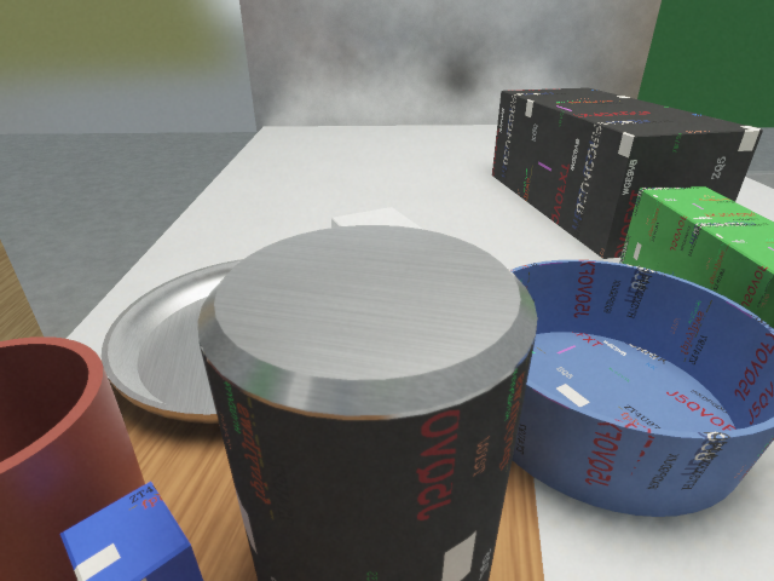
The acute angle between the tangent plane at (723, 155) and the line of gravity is 0 degrees.
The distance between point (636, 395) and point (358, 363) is 19.8 centimetres.
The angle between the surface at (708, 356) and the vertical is 6 degrees.
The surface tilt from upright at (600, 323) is 5 degrees.
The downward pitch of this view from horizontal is 30 degrees.
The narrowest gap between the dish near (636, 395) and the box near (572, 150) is 10.5 centimetres.
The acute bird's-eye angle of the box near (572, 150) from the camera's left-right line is 78 degrees.
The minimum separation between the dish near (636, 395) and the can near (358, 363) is 3.0 centimetres.
